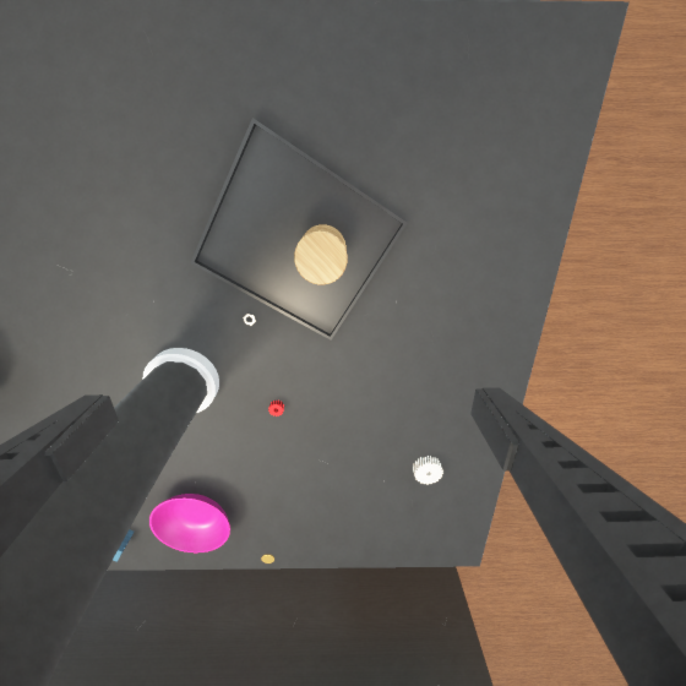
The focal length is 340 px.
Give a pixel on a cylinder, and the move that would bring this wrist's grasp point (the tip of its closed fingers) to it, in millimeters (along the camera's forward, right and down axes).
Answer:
[321, 255], offset (239, -8, -98)

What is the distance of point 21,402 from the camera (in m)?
0.465

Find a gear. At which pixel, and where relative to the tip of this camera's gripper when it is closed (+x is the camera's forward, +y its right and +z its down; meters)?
(276, 408), offset (0.387, -0.080, 0.075)

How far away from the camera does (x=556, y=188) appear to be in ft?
1.196

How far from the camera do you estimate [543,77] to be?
32.5 centimetres

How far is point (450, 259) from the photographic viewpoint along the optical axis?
0.394 metres

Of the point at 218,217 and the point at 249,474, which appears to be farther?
the point at 249,474

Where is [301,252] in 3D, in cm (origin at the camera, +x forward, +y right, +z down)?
(32.4, -3.9, -8.5)

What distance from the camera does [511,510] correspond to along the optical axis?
1.470 m

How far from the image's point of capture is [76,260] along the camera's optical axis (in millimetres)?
389

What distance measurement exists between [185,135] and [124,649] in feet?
2.847

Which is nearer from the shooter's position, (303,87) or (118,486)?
(118,486)

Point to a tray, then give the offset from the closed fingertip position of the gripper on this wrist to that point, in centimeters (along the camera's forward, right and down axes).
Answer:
[275, 221], offset (28.5, -6.2, -14.7)

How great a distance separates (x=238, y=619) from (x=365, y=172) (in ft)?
2.726

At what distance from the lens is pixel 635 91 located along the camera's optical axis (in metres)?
0.860

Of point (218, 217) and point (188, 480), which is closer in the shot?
point (218, 217)

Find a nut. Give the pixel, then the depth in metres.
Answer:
(246, 320), 0.417 metres

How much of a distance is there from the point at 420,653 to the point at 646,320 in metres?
1.166

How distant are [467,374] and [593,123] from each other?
0.972 feet

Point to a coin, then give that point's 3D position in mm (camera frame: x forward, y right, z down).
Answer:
[267, 559], at (603, -132, 380)

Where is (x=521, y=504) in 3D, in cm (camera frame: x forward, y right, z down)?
(145.5, 75.5, 68.2)

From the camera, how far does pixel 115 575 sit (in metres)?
0.760

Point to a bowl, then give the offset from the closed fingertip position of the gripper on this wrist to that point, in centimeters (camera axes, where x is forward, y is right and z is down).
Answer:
(190, 523), offset (47.4, -23.7, 27.9)
